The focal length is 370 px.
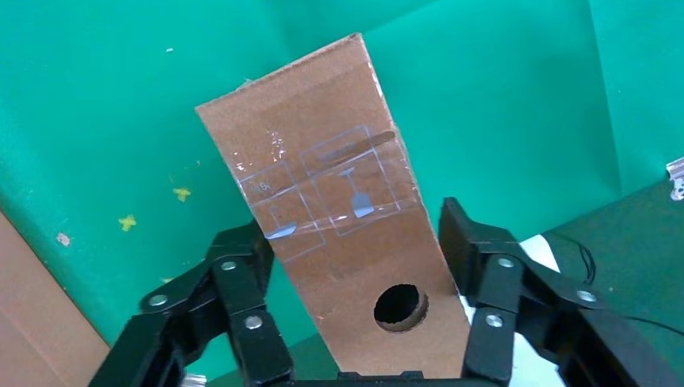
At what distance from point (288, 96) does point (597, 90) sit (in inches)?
8.42

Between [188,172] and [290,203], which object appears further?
[188,172]

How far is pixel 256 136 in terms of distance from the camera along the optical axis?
0.386 feet

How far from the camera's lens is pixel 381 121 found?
0.12 metres

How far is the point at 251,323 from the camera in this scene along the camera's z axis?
0.09m

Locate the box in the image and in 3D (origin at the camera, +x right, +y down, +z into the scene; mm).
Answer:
[330,188], at (-4, -2, 123)

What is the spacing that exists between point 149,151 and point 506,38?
0.22 metres

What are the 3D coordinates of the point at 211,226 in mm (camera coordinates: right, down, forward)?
(-85, 22, 240)

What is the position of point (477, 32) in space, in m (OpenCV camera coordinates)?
(0.075, -0.090, 0.215)

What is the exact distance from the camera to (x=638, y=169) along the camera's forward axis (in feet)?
0.86

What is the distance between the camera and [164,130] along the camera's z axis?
0.21 meters

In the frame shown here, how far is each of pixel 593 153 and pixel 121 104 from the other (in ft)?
0.95

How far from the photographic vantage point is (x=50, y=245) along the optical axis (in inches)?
9.14

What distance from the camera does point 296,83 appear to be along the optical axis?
0.372ft

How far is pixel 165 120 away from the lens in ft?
0.69

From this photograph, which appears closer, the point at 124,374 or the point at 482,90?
the point at 124,374

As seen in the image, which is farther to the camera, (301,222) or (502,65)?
(502,65)

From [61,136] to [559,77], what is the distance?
290 mm
